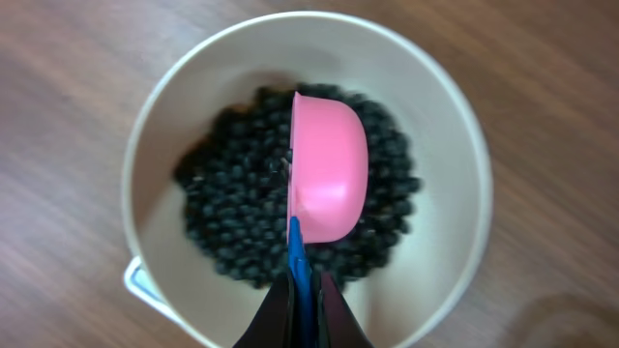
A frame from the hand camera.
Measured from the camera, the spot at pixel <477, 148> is 138 mm away.
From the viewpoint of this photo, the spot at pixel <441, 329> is 246 mm away.
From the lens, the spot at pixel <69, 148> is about 253 mm away.
